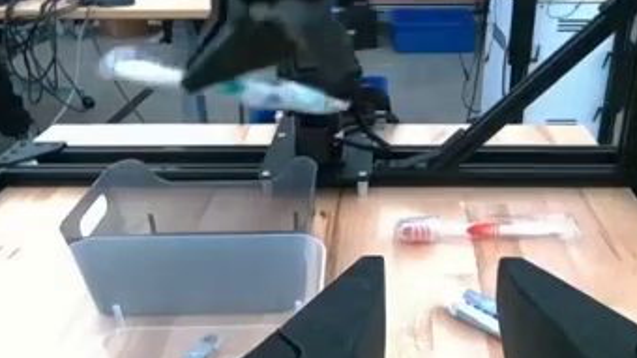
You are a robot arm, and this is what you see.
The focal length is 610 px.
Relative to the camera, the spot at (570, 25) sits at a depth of 194.2 centimeters.
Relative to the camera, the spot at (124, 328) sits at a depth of 50.7 centimeters.
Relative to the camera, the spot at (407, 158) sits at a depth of 71.2 centimeters.
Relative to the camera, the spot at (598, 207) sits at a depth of 63.5 centimeters.
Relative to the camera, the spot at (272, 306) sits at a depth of 50.6 centimeters.
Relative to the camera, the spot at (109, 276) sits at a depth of 50.1 centimeters.
